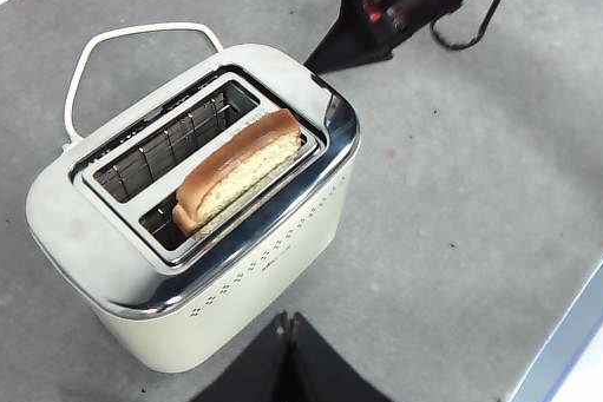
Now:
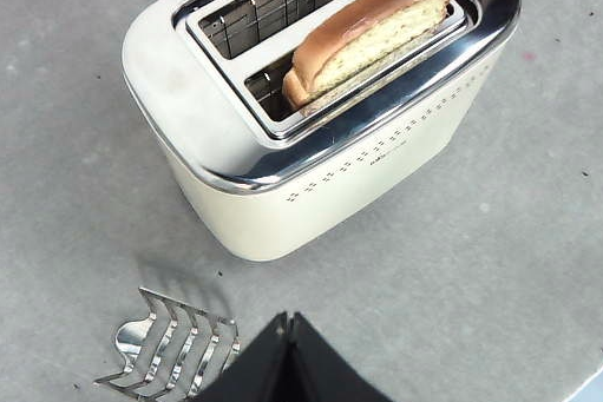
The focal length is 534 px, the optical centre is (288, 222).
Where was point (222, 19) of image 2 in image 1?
[115, 167]
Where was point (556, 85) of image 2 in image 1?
[416, 174]
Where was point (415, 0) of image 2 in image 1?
[269, 141]
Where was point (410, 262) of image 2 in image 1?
hidden
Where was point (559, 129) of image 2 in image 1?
[425, 210]
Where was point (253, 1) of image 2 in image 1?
[141, 149]
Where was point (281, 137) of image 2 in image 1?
[177, 262]
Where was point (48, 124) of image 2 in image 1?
out of view
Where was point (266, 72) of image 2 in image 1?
[158, 208]
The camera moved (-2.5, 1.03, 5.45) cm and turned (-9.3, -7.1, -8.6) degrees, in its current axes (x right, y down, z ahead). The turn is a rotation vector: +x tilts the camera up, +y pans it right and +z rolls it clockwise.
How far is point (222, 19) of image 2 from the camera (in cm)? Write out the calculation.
In image 1: (115, 167)
Lens distortion: small
Corrected for the turn = (115, 167) rotated by (9.3, 7.1, 8.6) degrees = (198, 60)
Shift in y = 60 - 19 = 41 px
Pixels from centre = 60 - 222 = -162 px
Depth = (focal length · move down - pixels from centre · move ahead) / shift = (534 · 1.03 - (-162) · 5.45) / 41 = (550.02 - (-882.9)) / 41 = 1432.92 / 41 = 34.9 cm
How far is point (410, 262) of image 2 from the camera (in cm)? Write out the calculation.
In image 1: hidden, so can't triangulate
Depth ≈ 47.0 cm
